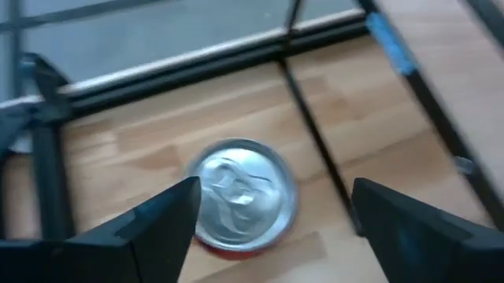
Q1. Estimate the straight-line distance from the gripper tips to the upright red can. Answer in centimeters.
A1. 2.0 centimetres

